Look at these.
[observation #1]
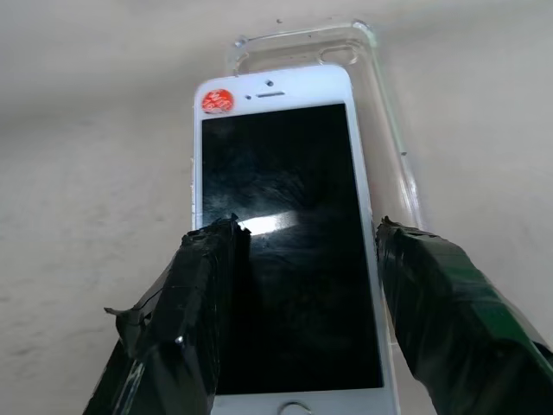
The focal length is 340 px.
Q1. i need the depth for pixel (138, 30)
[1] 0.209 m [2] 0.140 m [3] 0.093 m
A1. [2] 0.140 m

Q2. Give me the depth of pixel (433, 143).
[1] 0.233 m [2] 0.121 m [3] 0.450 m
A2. [2] 0.121 m

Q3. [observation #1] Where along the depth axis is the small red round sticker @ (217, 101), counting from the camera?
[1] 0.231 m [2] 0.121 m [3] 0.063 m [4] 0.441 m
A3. [2] 0.121 m

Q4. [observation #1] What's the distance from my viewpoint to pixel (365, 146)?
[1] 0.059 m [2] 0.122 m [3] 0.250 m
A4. [2] 0.122 m

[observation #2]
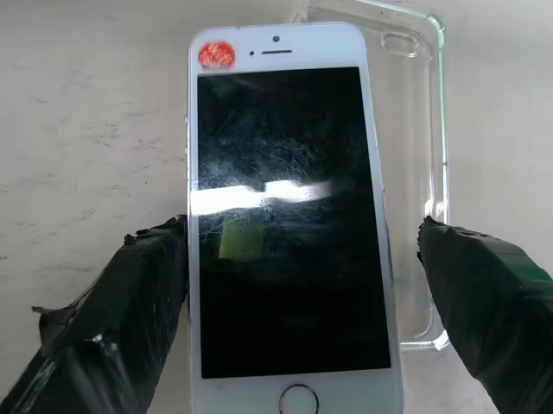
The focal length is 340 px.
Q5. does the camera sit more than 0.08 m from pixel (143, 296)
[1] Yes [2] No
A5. [2] No

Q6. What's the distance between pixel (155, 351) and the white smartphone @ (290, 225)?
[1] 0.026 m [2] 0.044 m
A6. [2] 0.044 m

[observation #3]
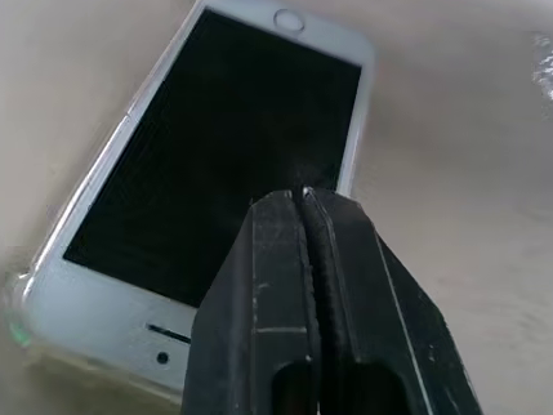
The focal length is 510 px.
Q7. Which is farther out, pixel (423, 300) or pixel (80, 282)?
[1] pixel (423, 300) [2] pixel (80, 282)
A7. [2] pixel (80, 282)

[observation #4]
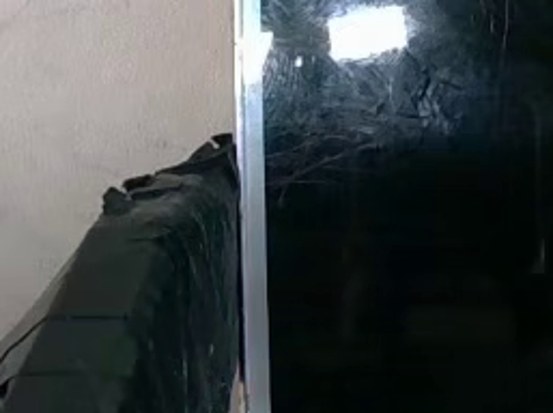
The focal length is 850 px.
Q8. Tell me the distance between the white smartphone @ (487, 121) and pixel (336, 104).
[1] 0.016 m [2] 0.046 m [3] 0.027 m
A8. [1] 0.016 m

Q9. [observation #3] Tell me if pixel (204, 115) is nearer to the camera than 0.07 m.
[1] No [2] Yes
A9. [1] No

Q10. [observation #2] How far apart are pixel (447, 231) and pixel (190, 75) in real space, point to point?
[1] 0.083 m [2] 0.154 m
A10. [1] 0.083 m

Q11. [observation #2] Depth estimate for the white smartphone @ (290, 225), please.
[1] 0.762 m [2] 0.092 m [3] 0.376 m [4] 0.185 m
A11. [2] 0.092 m

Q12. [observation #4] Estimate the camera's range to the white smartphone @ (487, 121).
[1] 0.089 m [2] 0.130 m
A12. [1] 0.089 m

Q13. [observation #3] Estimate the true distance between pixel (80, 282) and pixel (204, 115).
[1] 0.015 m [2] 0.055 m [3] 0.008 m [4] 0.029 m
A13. [2] 0.055 m

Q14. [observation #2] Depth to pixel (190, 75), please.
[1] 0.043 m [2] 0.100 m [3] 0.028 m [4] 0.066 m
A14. [2] 0.100 m

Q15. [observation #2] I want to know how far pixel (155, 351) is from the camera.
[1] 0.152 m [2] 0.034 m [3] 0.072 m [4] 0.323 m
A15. [3] 0.072 m

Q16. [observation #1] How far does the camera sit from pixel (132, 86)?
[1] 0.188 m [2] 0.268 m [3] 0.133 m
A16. [3] 0.133 m

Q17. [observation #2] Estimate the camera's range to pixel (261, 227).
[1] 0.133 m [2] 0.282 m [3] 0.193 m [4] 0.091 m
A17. [4] 0.091 m

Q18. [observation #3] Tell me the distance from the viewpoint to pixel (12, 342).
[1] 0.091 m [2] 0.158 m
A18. [1] 0.091 m

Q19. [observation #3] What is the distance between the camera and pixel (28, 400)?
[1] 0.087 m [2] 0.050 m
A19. [1] 0.087 m

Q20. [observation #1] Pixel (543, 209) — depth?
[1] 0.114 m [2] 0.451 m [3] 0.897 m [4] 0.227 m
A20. [1] 0.114 m

